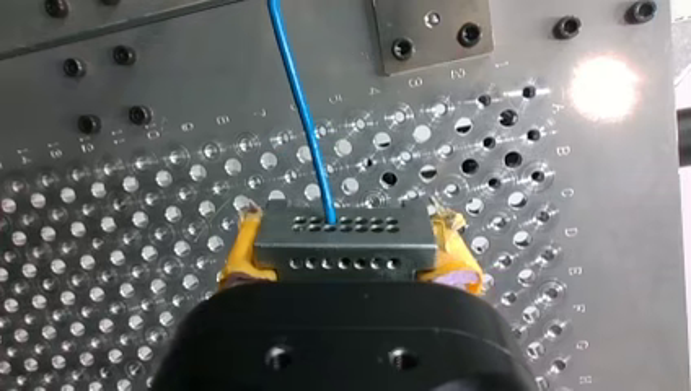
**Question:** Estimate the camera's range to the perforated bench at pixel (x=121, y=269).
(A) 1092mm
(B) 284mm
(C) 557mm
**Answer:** B

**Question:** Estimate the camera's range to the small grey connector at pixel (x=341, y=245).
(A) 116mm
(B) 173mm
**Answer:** A

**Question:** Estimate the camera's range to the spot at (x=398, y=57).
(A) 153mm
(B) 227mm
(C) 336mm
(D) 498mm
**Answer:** B

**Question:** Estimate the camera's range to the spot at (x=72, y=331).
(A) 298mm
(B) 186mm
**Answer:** A

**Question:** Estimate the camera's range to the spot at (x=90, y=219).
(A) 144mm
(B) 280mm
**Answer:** B

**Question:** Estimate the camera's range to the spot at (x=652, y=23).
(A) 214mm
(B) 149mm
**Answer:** A

